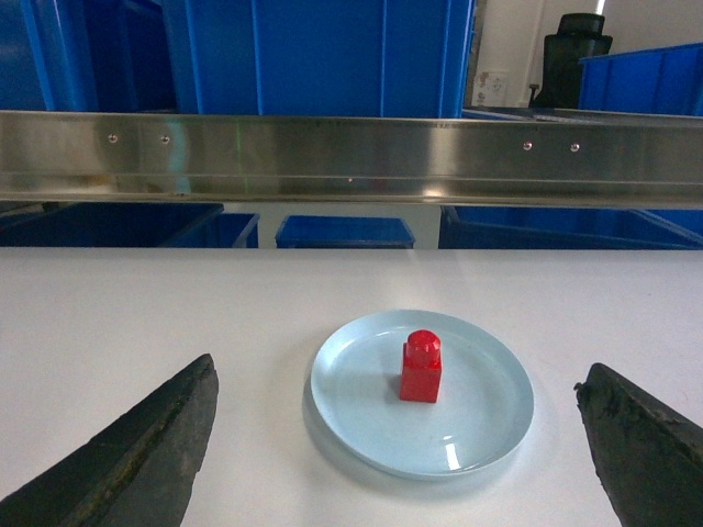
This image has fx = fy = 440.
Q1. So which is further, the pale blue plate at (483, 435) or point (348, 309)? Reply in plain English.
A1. That's point (348, 309).

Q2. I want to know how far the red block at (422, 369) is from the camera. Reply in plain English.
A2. About 34.6 cm from the camera.

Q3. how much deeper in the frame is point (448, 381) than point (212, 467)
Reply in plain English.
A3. The gap is 7.2 cm.

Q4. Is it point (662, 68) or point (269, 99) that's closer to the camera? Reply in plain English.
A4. It's point (269, 99).

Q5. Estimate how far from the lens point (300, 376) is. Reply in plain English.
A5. It's roughly 38.7 cm from the lens.

